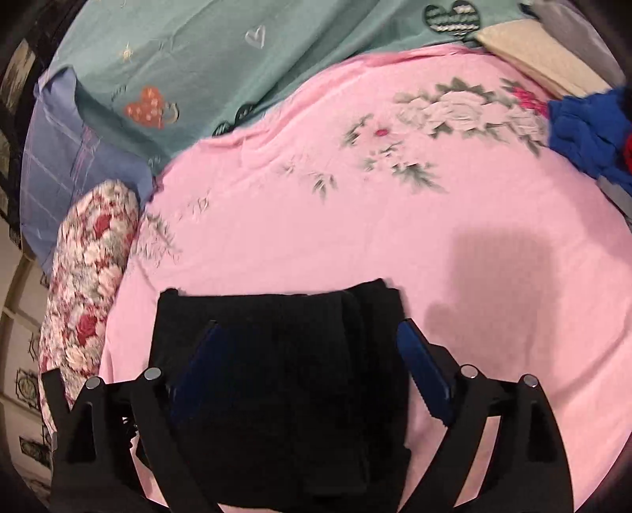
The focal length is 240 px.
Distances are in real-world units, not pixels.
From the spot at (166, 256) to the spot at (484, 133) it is 520 millimeters.
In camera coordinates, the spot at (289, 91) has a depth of 416 millimeters.
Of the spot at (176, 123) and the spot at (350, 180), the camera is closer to the spot at (350, 180).
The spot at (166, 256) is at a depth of 389 millimeters.
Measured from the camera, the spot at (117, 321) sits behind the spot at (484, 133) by 206 millimeters.
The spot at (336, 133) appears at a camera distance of 308 millimeters.
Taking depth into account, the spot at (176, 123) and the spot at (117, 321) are 511 millimeters apart.
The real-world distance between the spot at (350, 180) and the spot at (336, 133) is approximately 104 millimeters.
